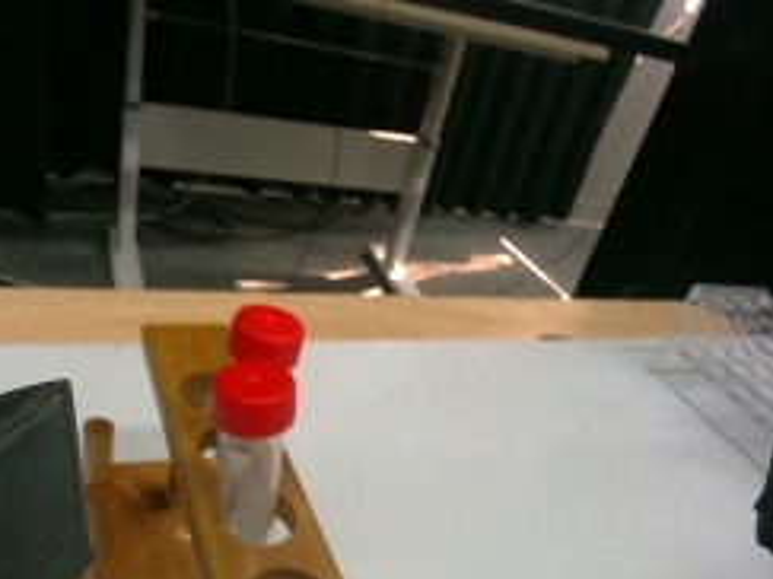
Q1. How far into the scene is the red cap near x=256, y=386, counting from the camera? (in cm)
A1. The depth is 17cm.

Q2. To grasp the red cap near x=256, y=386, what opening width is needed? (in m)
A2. It measures about 0.02m.

